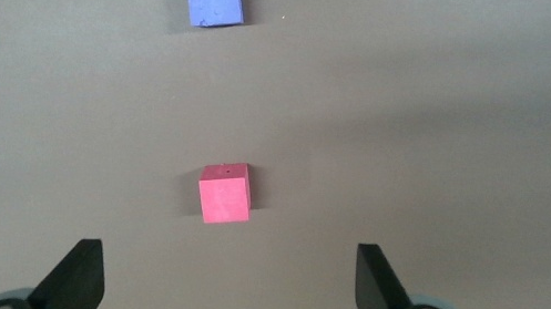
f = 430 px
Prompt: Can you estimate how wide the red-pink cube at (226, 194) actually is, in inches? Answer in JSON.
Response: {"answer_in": 2.5}

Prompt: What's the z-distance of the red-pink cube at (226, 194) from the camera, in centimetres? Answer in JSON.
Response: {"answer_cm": 55.2}

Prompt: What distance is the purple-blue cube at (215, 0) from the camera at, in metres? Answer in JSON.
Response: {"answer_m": 0.510}

